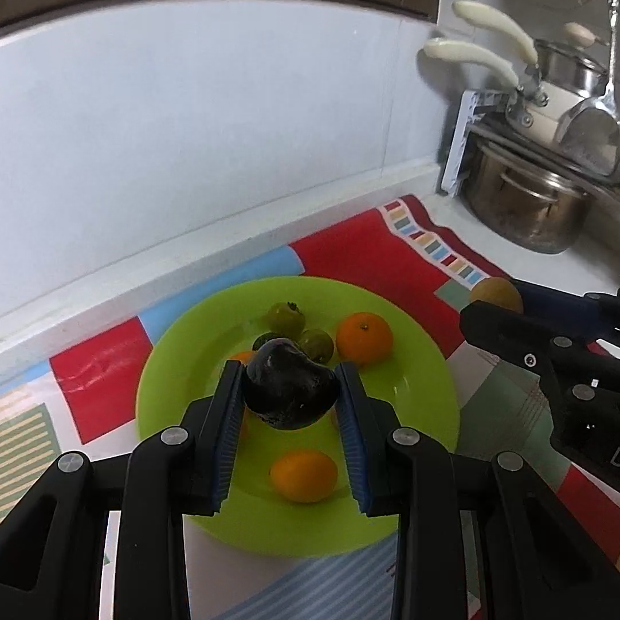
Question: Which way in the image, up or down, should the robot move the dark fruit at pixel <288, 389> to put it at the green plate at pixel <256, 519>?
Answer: down

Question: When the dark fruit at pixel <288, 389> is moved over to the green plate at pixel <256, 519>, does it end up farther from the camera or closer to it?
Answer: farther

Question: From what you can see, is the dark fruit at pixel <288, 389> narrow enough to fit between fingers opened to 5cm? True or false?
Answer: true

